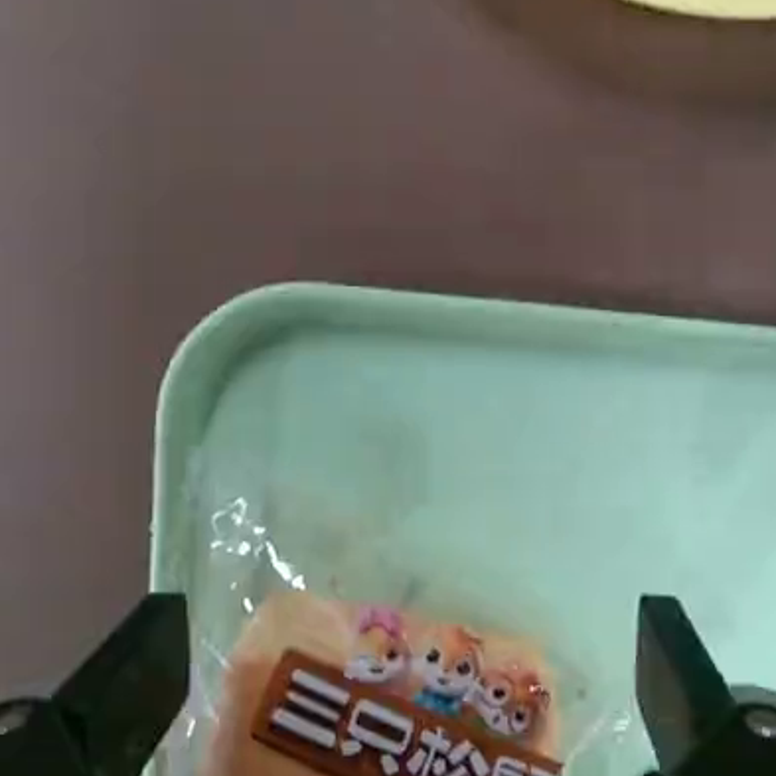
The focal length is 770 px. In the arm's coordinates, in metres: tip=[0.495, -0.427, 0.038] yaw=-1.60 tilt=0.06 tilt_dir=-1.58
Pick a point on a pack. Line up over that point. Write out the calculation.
Pack: at (405, 721)
Spot straight below the gripper: (417, 606)
Gap right in the image ≈ -0.003 m
Gap up in the image ≈ -0.017 m
Image right, in the arm's axes = (cos(yaw), sin(yaw)) = (cos(-1.60), sin(-1.60)) = (-0.029, -1.000)
Image up, in the arm's axes = (-sin(yaw), cos(yaw)) = (1.000, -0.029)
Move = gap right * image right + gap up * image up = -0.003 * (-0.029, -1.000) + (-0.017) * (1.000, -0.029) = (-0.017, 0.003) m
Target = tip + move = (0.495, -0.427) + (-0.017, 0.003) = (0.478, -0.424) m
Length of the move = sqrt((-0.017)^2 + 0.003^2) = 0.017 m
Already lined up (within 0.02 m)? 0.017 < 0.02, so yes
